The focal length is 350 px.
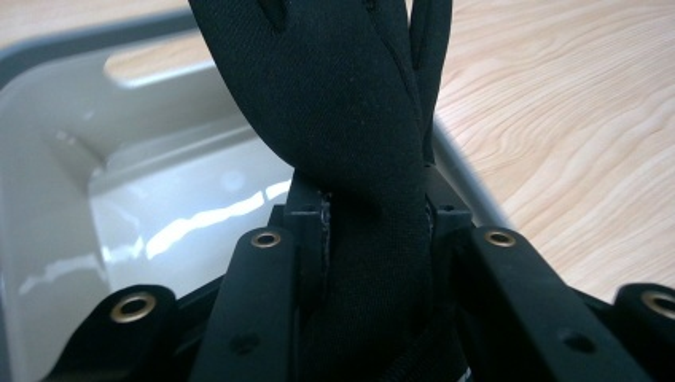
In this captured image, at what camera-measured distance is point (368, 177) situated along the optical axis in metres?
0.09

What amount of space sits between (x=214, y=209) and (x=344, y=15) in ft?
0.56

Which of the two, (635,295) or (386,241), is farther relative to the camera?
(386,241)

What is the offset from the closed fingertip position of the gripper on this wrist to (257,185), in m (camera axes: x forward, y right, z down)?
(0.120, -0.064, -0.010)

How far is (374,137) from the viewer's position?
0.08m

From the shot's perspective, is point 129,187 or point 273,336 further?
point 129,187

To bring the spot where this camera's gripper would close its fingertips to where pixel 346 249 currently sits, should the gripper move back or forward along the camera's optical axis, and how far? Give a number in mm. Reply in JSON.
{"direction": "back", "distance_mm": 22}

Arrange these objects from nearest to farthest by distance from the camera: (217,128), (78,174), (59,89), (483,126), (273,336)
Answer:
(273,336) < (59,89) < (78,174) < (217,128) < (483,126)

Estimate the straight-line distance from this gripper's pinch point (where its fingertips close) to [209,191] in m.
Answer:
0.15

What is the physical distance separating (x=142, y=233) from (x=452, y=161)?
183 millimetres

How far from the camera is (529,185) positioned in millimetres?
266

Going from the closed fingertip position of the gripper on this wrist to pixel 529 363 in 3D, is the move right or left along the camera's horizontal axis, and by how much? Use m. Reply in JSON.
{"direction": "right", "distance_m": 0.018}

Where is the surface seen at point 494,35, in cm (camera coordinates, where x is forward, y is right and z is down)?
(33.6, 15.6, -15.2)

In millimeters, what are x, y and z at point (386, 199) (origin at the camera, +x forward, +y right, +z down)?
(86, 12, 2)

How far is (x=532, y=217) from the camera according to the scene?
254 millimetres

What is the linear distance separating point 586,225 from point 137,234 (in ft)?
1.03

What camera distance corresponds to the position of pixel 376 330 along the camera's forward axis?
8.8cm

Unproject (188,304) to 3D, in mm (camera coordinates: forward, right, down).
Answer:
(67, -29, 22)

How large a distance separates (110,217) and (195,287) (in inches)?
2.69

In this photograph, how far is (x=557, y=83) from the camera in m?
0.32

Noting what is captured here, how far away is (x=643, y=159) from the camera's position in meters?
0.29

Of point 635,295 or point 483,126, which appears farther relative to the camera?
point 483,126

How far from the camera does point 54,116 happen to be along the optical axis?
181 mm

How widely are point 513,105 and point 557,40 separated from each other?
0.12 m

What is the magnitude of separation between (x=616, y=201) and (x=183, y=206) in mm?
323

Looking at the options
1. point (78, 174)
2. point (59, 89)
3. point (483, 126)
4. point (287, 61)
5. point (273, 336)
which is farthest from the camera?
point (483, 126)

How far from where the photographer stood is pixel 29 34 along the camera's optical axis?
257 mm
